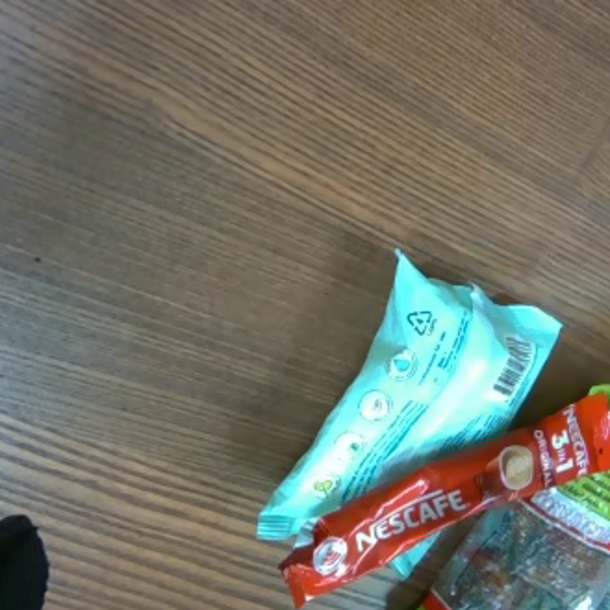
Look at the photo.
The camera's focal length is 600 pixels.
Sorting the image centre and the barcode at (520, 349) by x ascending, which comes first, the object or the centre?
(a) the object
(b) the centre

b

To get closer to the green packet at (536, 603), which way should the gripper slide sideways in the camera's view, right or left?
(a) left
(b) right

b

